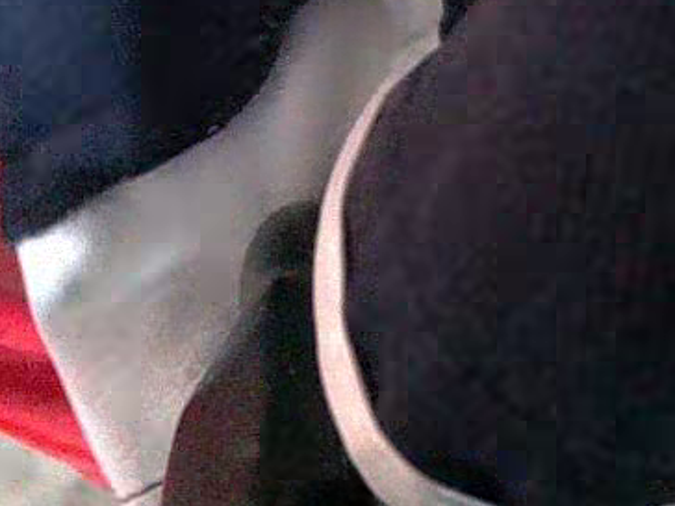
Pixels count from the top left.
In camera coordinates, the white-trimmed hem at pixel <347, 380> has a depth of six centimetres.
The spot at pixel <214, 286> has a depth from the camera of ten centimetres.
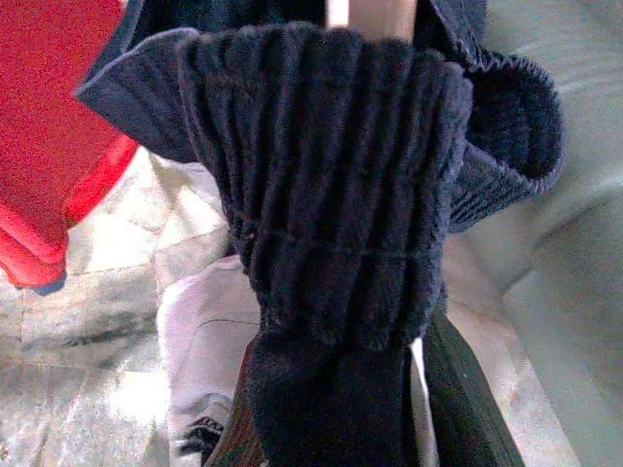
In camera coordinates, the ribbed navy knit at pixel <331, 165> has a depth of six centimetres.
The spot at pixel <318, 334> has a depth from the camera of six centimetres.
